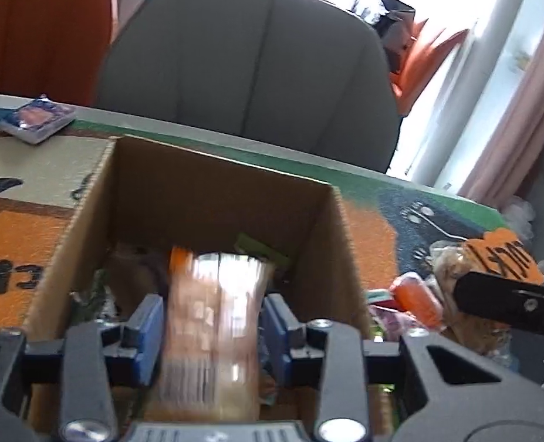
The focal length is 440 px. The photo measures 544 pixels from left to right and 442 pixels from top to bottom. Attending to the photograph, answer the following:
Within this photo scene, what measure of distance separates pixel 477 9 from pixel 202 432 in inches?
80.91

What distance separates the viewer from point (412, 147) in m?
2.07

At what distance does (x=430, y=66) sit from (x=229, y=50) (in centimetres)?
141.8

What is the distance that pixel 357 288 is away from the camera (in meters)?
0.23

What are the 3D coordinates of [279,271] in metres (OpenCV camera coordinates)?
(0.006, 0.036, 0.316)

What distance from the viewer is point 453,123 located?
183.0 centimetres

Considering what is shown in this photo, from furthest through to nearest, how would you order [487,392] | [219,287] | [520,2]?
[520,2], [219,287], [487,392]

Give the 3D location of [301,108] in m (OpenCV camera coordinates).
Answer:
(0.048, -0.175, 0.670)

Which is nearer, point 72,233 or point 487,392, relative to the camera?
point 487,392

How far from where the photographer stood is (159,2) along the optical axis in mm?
550

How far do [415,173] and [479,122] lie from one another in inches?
15.81

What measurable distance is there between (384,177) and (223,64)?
0.957ft

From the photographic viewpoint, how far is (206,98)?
0.64 metres

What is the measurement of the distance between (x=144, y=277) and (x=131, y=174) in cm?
7.0

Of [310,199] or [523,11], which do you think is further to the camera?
[523,11]

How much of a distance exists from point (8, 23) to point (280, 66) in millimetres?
508

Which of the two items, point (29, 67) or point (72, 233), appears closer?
point (72, 233)

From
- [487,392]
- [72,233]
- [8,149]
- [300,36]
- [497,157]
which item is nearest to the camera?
[487,392]

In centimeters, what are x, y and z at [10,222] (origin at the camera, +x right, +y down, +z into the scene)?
(-20.5, 0.3, 30.1)

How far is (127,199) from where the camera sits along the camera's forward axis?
0.948ft

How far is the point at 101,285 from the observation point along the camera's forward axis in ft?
0.71

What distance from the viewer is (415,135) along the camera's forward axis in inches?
81.12

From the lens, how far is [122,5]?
2.516 feet
